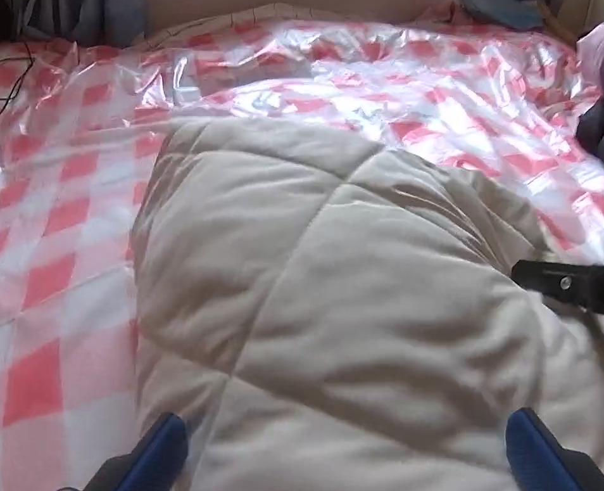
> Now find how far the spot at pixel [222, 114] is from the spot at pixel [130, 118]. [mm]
155
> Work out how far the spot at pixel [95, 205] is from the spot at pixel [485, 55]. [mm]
830
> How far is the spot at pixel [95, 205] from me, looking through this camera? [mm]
398
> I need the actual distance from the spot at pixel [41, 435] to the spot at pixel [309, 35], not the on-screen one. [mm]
799
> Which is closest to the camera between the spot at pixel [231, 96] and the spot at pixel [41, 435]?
spot at pixel [41, 435]
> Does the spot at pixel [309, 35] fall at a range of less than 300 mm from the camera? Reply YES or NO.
NO
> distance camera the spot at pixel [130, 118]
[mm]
559
